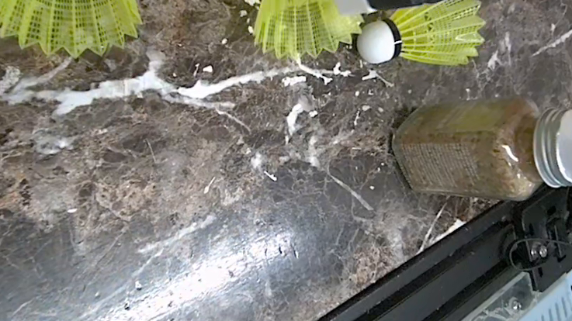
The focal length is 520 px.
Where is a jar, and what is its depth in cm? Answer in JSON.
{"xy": [473, 147], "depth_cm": 32.0}
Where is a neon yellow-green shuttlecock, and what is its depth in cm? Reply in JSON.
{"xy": [302, 24], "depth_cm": 32.9}
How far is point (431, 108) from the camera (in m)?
0.373
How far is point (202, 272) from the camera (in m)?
0.292
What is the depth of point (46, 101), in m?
0.255
